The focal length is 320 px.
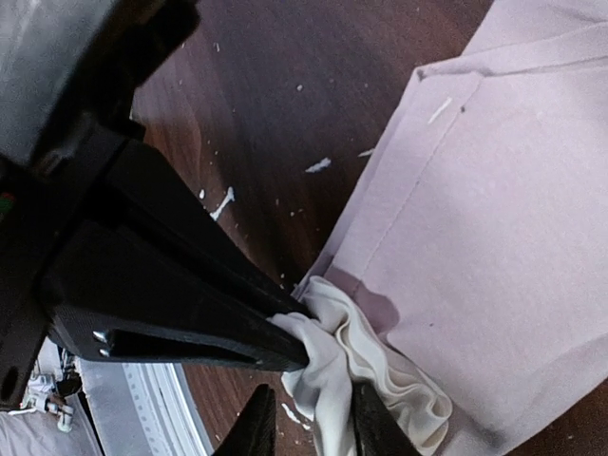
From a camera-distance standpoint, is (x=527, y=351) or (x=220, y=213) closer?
(x=527, y=351)

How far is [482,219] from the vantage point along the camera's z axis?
8.0 cm

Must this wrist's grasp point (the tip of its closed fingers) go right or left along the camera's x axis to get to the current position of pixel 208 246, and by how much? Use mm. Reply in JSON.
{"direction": "left", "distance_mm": 28}

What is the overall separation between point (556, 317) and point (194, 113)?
0.20 meters

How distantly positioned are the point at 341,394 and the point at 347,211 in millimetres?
60

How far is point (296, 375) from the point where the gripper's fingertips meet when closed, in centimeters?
1.0

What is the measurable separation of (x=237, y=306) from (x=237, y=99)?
0.11m

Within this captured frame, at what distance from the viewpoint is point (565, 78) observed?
6.2cm

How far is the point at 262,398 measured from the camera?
8.1 cm

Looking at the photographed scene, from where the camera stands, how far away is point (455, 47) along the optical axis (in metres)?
0.08

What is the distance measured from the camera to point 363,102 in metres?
0.10

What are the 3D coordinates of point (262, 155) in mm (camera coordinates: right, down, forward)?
(-20, -31, 138)

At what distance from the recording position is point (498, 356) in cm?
7.4

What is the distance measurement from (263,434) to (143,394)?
0.23m

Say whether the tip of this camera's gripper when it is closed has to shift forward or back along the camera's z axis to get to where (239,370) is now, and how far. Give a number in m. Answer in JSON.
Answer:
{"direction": "forward", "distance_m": 0.057}

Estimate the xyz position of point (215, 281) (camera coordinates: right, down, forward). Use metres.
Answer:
(-0.026, 0.016, 0.087)

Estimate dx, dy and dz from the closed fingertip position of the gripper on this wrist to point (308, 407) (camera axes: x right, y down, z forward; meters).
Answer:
(-0.002, 0.004, 0.001)

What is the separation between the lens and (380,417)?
69mm

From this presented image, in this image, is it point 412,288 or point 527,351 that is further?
point 412,288

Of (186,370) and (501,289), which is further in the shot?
(186,370)

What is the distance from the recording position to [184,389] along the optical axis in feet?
0.63

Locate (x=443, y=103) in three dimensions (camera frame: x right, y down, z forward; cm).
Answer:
(4.1, -3.7, 8.7)

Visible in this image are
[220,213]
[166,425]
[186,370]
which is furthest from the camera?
[166,425]

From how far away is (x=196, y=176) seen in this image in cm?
17.7

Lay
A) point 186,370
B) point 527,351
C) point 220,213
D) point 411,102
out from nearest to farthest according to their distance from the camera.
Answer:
point 527,351 → point 411,102 → point 220,213 → point 186,370

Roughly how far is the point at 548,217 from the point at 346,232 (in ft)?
0.21
